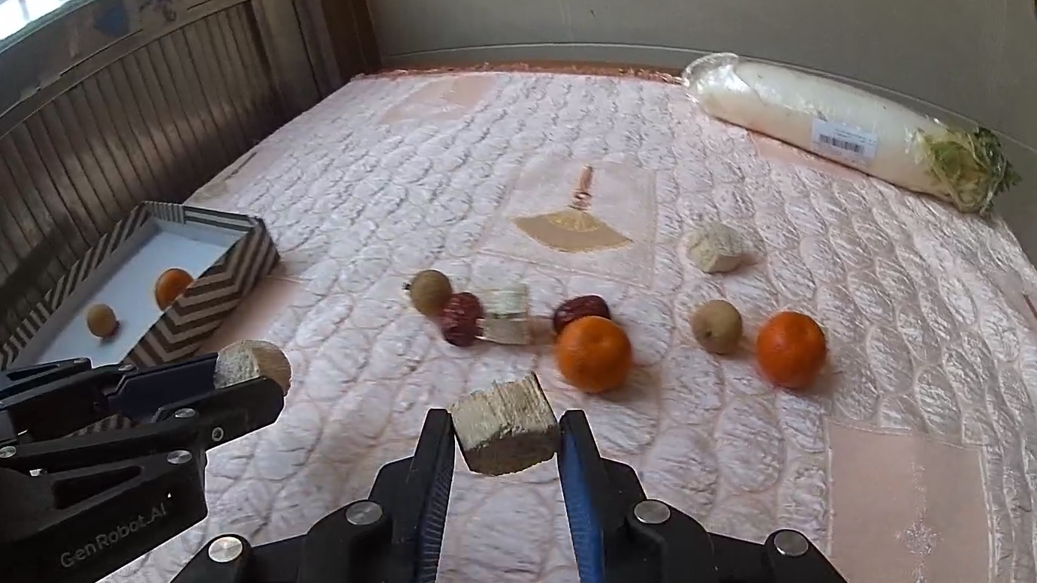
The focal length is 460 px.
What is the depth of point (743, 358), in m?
0.196
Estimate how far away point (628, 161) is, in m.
0.339
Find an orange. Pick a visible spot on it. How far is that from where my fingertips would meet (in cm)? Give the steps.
Where the fingertips would meet: at (499, 435), depth ≈ 12.9 cm
Orange: at (591, 349), depth ≈ 18.4 cm
Forward = object depth − fingertip depth = 18.4 − 12.9 = 5.5 cm
Right of the fingertips ≈ 3.8 cm
Down from the fingertips ≈ -2.0 cm
Straight-line distance = √(forward² + right² + down²) = √(5.5² + 3.8² + (-2.0)²) = 7.0 cm
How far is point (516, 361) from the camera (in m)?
0.214
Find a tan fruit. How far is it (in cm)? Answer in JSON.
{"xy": [716, 321], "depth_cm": 19.2}
